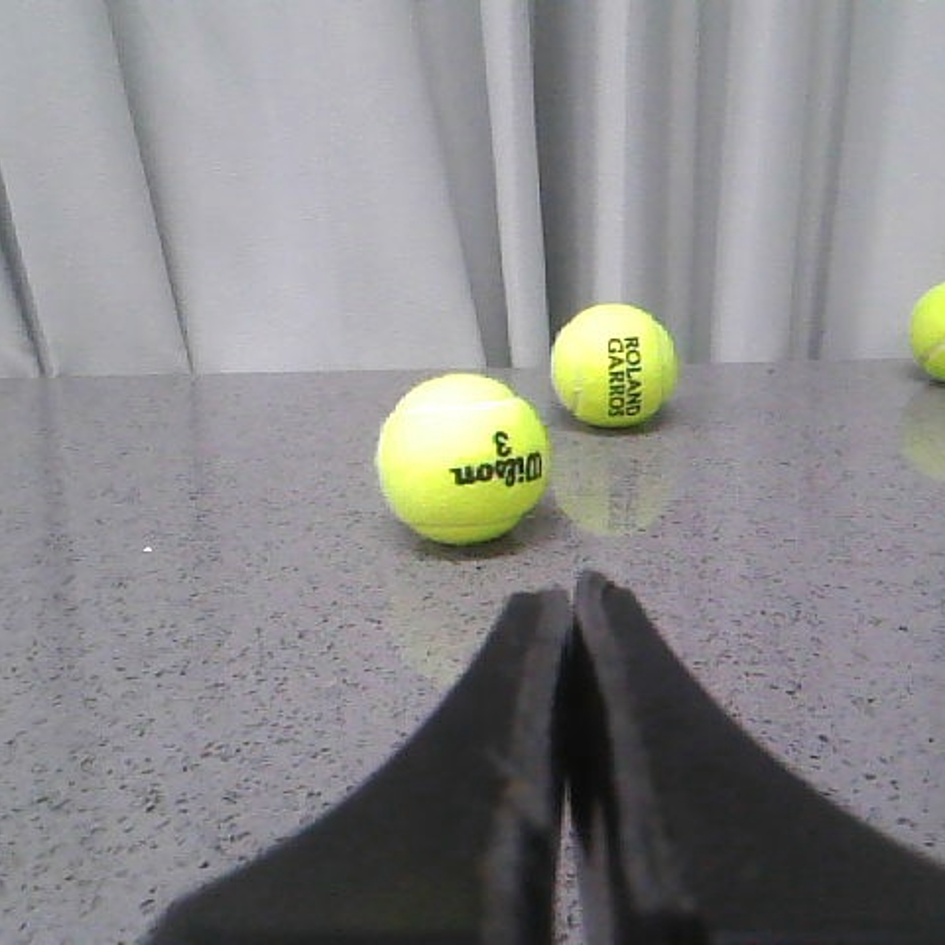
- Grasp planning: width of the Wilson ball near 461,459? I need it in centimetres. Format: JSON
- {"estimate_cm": 6.9}
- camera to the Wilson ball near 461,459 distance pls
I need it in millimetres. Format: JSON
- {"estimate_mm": 362}
